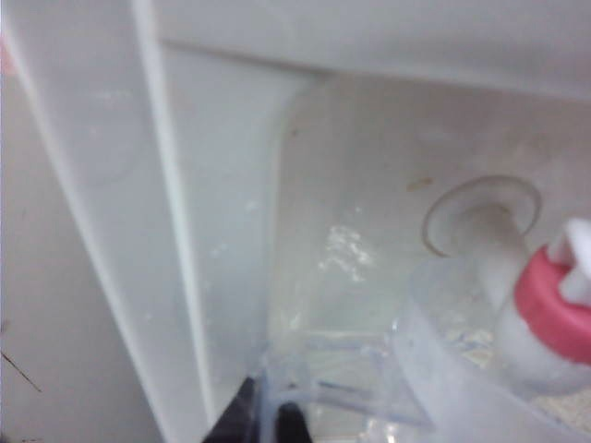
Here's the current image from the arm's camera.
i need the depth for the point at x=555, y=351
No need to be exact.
about 3 inches
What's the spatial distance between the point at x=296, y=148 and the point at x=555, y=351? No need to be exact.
about 3 inches
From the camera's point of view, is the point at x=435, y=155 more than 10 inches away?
no
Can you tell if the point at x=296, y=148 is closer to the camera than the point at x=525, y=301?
no
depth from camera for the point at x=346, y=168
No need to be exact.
about 5 inches
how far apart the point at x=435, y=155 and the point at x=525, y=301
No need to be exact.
about 2 inches
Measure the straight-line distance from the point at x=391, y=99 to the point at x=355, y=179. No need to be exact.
about 1 inch
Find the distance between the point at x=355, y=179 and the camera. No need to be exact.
about 5 inches
